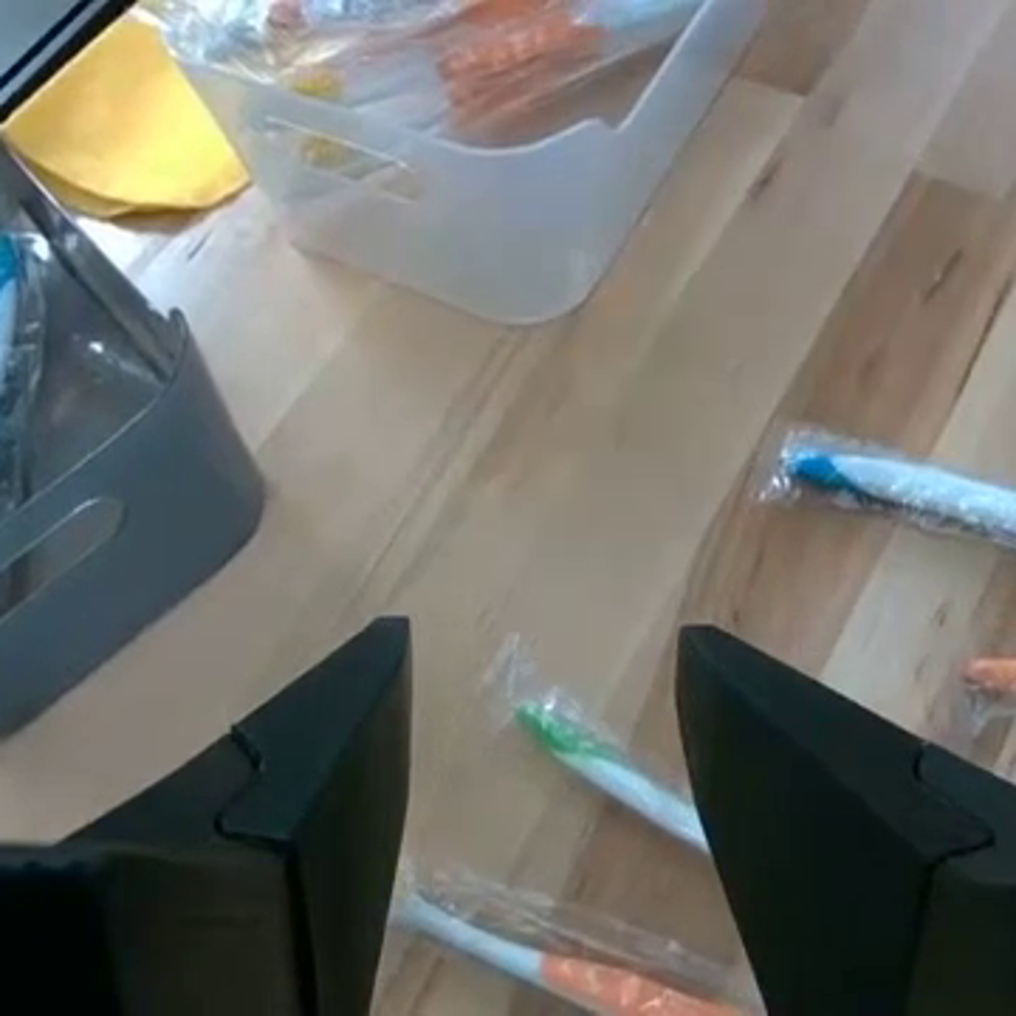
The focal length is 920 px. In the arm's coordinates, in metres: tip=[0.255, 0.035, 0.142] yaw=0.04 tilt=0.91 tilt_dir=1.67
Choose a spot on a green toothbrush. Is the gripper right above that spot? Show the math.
Green toothbrush: at (616, 777)
Where the gripper would land: (548, 881)
Gap right in the picture ~ 0.018 m
Gap up in the picture ~ 0.023 m
Picture right, in the arm's axes = (cos(yaw), sin(yaw)) = (cos(0.04), sin(0.04)) = (0.999, 0.040)
Picture up, in the arm's axes = (-sin(yaw), cos(yaw)) = (-0.040, 0.999)
Move = gap right * picture right + gap up * picture up = 0.018 * (0.999, 0.040) + 0.023 * (-0.040, 0.999) = (0.017, 0.024) m
Goal = tip + move = (0.255, 0.035) + (0.017, 0.024) = (0.272, 0.059) m
Distance to move = sqrt(0.017**2 + 0.024**2) = 0.029 m
Lined up (within 0.02 m)? 0.029 >= 0.02, so no
